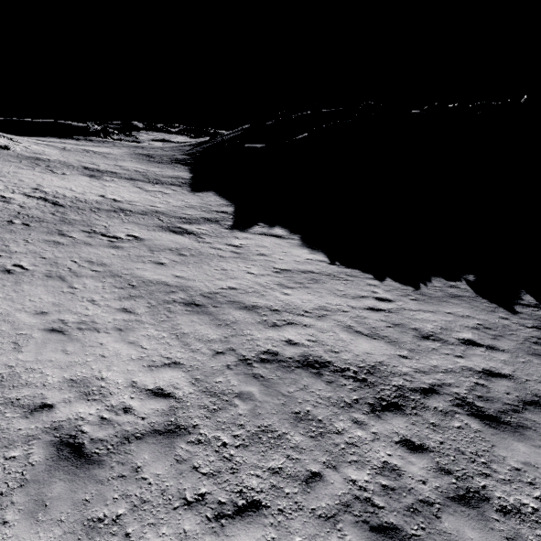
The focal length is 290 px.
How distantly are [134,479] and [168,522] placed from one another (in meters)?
1.01

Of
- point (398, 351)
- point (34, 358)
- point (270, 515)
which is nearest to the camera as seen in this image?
point (270, 515)

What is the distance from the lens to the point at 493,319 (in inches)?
441

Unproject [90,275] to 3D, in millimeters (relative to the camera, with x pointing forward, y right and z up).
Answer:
(11972, -7421, -204)

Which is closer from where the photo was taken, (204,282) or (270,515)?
(270,515)

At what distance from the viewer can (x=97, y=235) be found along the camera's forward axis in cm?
1621

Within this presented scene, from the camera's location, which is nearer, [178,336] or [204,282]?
[178,336]

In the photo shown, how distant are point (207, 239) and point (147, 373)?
37.9 feet

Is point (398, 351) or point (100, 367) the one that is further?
point (398, 351)

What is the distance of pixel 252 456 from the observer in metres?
5.85

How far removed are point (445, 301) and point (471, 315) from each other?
114 cm

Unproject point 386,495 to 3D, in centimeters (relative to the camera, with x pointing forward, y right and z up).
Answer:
(532, 214, -415)

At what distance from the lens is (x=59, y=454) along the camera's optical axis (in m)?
5.38

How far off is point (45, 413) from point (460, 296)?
1480 centimetres

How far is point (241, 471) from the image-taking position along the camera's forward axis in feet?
18.2

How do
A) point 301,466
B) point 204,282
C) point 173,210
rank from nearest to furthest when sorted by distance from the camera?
point 301,466
point 204,282
point 173,210

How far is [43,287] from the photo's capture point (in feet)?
34.6

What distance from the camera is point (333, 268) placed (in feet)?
49.8

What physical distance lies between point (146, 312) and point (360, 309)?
7945 mm

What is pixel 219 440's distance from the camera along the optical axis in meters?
6.10

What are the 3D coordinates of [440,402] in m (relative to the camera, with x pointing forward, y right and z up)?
(7.46, 4.35, -3.38)

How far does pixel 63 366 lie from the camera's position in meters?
7.34

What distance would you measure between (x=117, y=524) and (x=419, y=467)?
5.59 meters
